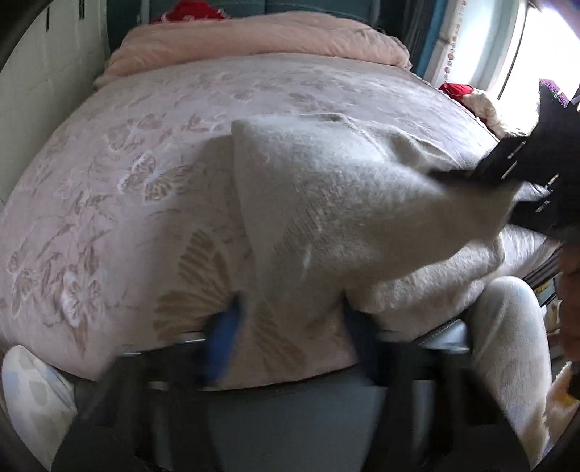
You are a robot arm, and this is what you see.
nearer the camera, the pink flowered bedspread near column 108, row 189 or the spot at column 320, row 47:
the pink flowered bedspread near column 108, row 189
greater camera distance (the spot at column 295, row 377, the spot at column 172, row 148):
the spot at column 172, row 148
farther one between the spot at column 182, row 107 and the spot at column 194, row 244:
the spot at column 182, row 107
Euclidean the pink flowered bedspread near column 108, row 189–the spot at column 267, row 324:
25 centimetres
the spot at column 104, row 187 vs the spot at column 267, row 324 farther:
the spot at column 104, row 187
point-to-point distance the spot at column 104, row 187–the spot at column 320, row 47:
112 centimetres
true distance the spot at column 295, row 377 to the spot at column 172, row 148:
30 centimetres
